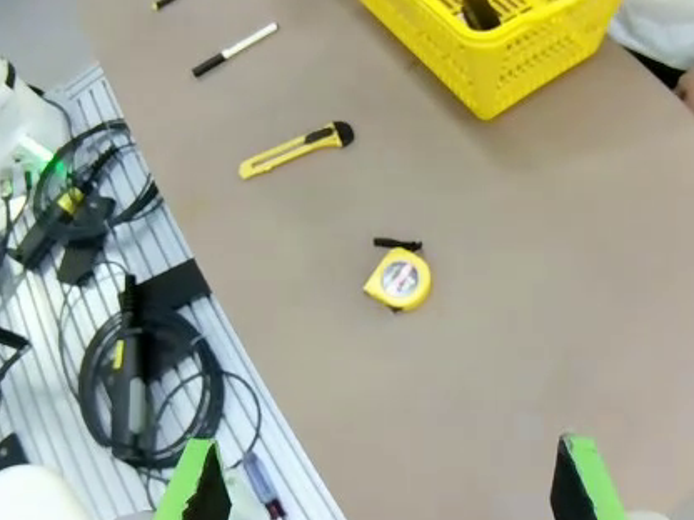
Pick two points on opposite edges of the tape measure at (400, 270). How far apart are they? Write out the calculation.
Real span ≈ 7.3 cm
Edges: (392, 309), (407, 243)
Span in pixels = √((407 − 392)² + (309 − 243)²) = 68 px
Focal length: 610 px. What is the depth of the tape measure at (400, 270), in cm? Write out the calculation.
Depth = focal length × real span / span in pixels = 610 × 7.3 / 68 = 65.5 cm
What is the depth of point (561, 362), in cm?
58.5
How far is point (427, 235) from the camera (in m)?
0.655
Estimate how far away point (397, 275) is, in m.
0.620
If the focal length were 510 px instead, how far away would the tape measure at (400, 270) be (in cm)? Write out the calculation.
Depth = focal length × real span / span in pixels = 510 × 7.3 / 68 = 54.8 cm
